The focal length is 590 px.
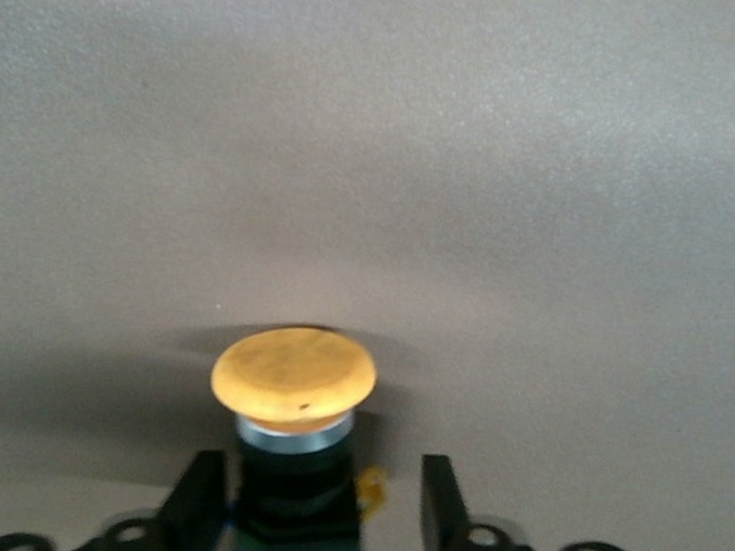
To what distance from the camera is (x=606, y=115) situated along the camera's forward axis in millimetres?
150

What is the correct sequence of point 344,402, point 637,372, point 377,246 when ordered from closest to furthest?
1. point 344,402
2. point 377,246
3. point 637,372

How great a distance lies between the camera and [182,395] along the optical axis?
15.8cm

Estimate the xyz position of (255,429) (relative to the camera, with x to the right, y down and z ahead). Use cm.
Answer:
(-2.6, 3.6, 13.4)

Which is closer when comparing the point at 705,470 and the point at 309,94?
the point at 309,94

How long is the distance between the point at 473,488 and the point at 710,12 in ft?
0.476

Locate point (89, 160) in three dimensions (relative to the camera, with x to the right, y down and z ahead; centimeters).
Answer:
(-6.6, -2.7, 13.8)

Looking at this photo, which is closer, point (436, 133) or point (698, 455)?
point (436, 133)

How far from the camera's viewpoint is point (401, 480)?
0.175m

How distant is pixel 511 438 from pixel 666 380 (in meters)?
0.050

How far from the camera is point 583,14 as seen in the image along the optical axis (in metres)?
0.142

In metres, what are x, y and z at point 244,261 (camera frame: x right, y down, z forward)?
(-0.032, -0.004, 0.150)

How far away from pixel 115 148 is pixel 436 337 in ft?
0.313

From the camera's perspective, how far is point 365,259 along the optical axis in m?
0.154

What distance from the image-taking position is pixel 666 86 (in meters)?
0.150

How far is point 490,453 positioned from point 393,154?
94 mm

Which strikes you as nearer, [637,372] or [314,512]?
[314,512]

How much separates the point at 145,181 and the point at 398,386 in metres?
0.086

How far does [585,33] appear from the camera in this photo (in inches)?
5.66

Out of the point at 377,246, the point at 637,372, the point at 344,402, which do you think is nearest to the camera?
the point at 344,402

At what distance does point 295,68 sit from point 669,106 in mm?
96

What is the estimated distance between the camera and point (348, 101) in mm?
142

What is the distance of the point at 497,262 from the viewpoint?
0.158 m
